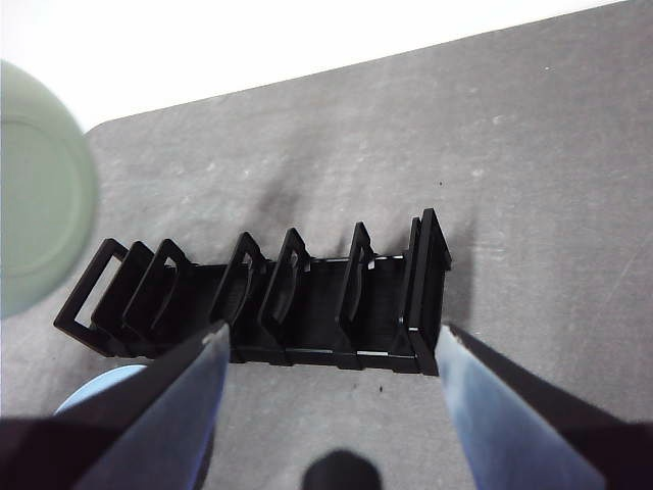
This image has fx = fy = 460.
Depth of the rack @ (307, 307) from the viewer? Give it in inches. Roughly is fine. about 18 inches
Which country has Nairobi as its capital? Kenya.
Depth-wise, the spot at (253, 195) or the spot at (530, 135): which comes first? the spot at (530, 135)
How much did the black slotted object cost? The photo cannot show that.
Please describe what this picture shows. A black rack with upright dividers stands on a grey surface between two blurred gripper fingers, with a pale green rounded object at the left edge and part of a light blue one at the lower left.
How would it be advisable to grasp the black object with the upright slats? Grip one upright divider firmly and lift gently.
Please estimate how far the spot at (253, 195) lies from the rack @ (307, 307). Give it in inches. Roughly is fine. about 9 inches
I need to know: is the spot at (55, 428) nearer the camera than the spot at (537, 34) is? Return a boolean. true
